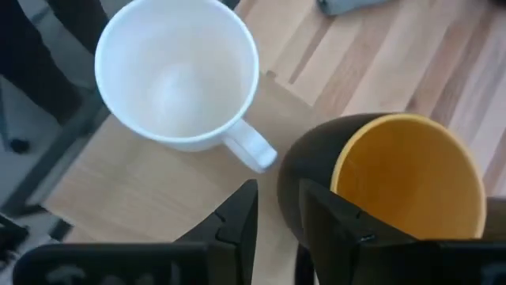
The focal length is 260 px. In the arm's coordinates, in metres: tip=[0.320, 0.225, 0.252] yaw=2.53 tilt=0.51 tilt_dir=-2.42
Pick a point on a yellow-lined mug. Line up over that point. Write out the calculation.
Yellow-lined mug: pixel (417, 178)
Going straight down, the gripper lands at: (237, 180)
Offset right in the image ~ 0.107 m
Offset up in the image ~ 0.003 m
Image right, in the arm's axes = (cos(yaw), sin(yaw)) = (cos(2.53), sin(2.53)) = (-0.819, 0.574)
Image up, in the arm's axes = (-sin(yaw), cos(yaw)) = (-0.574, -0.819)
Move = offset right * image right + offset up * image up = 0.107 * (-0.819, 0.574) + 0.003 * (-0.574, -0.819) = (-0.089, 0.059) m
Target = tip + move = (0.320, 0.225) + (-0.089, 0.059) = (0.231, 0.284) m
Length of the move = sqrt((-0.089)**2 + 0.059**2) = 0.107 m
Lined up already (within 0.02 m)? 0.107 >= 0.02, so no
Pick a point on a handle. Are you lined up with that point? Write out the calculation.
Handle: pixel (245, 142)
Going straight down, the gripper lands at: (237, 180)
Offset right in the image ~ -0.011 m (as if seen from straight overhead; perspective puts the point's pixel right of the landing spot)
Offset up in the image ~ 0.024 m
Image right, in the arm's axes = (cos(yaw), sin(yaw)) = (cos(2.53), sin(2.53)) = (-0.819, 0.574)
Image up, in the arm's axes = (-sin(yaw), cos(yaw)) = (-0.574, -0.819)
Move = offset right * image right + offset up * image up = -0.011 * (-0.819, 0.574) + 0.024 * (-0.574, -0.819) = (-0.005, -0.026) m
Target = tip + move = (0.320, 0.225) + (-0.005, -0.026) = (0.315, 0.199) m
Length of the move = sqrt((-0.005)**2 + (-0.026)**2) = 0.026 m
Lined up (within 0.02 m)? 0.026 >= 0.02, so no
